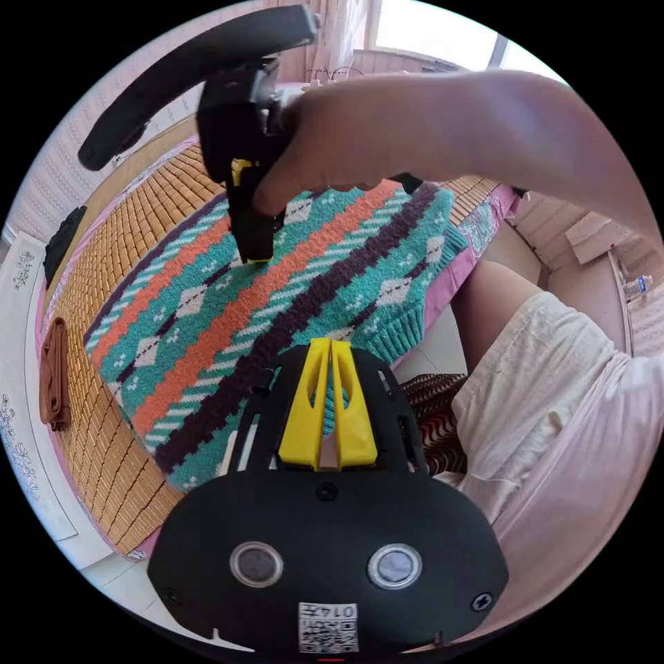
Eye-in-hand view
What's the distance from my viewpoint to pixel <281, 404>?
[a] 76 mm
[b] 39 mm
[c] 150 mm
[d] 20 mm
[a]
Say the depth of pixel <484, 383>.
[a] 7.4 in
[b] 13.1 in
[a]
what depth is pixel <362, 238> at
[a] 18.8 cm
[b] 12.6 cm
[a]
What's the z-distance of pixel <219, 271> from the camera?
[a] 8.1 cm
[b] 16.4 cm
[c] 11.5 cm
[b]
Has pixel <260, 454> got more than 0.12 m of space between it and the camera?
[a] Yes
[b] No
[b]
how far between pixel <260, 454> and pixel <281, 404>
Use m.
0.022 m
